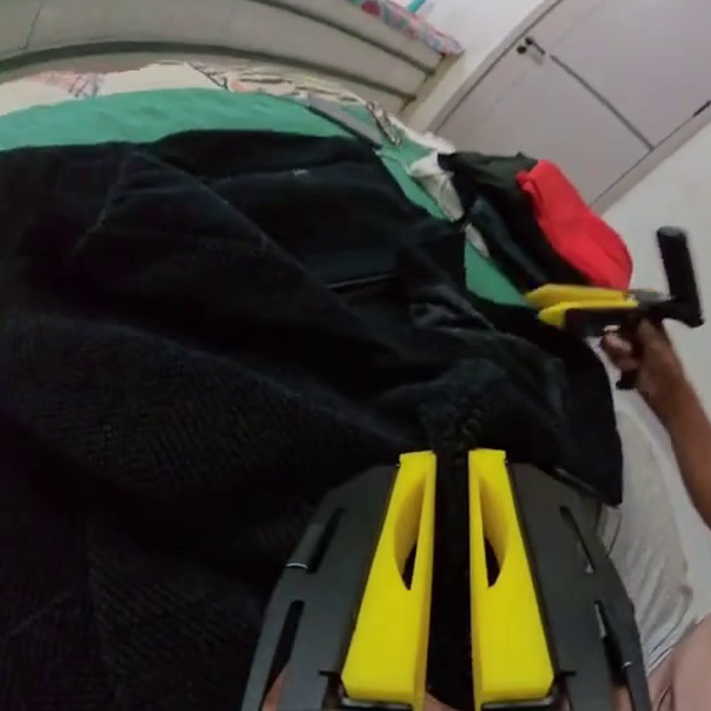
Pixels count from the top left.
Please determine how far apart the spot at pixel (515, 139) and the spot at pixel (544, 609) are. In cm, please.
Approximately 289.8 cm.
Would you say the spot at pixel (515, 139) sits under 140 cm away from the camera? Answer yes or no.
no
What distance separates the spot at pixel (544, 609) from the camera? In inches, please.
Its depth is about 2.3 in.
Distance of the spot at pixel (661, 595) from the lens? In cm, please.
Approximately 28.9 cm.
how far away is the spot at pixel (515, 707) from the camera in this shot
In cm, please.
Somewhere near 4.3 cm.
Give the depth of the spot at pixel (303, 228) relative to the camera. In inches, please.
17.3 in or so.
